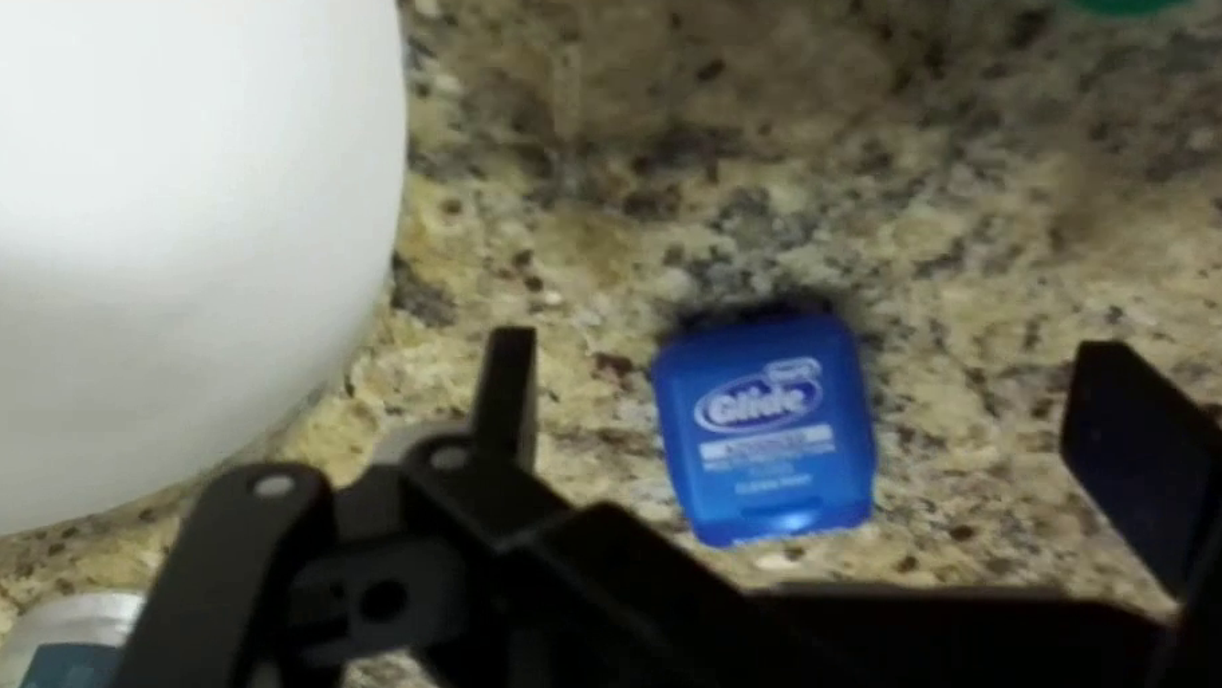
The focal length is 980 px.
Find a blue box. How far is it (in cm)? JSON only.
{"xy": [757, 381], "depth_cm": 18.7}
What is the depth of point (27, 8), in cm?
16.2
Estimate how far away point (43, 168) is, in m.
0.18
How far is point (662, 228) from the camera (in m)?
0.19
